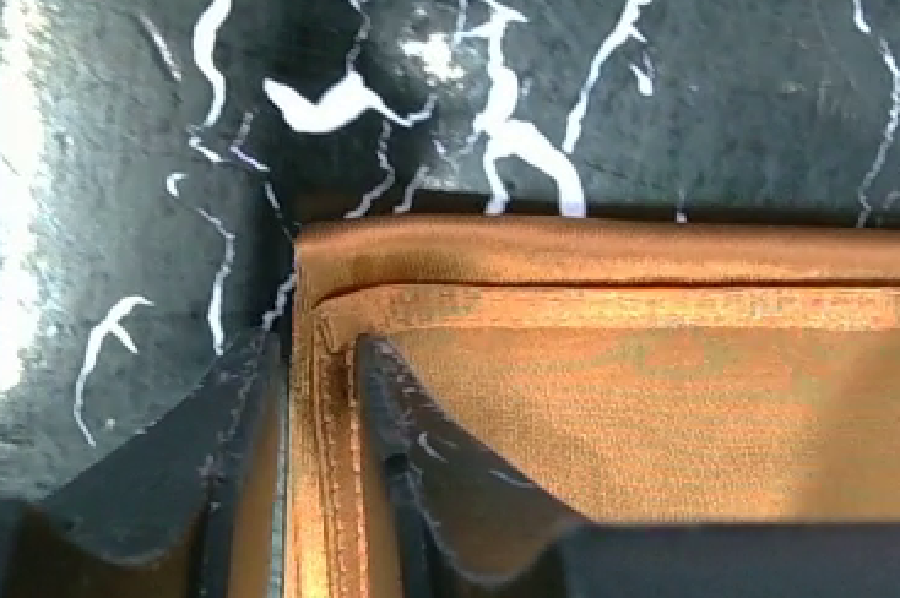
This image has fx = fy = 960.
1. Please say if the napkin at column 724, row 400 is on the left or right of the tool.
right
